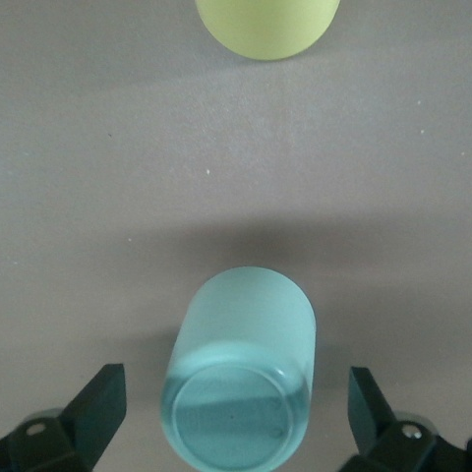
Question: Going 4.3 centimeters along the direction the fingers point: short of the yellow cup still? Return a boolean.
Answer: False

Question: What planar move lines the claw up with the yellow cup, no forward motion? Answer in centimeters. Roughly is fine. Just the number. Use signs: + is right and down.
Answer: [1, -15]

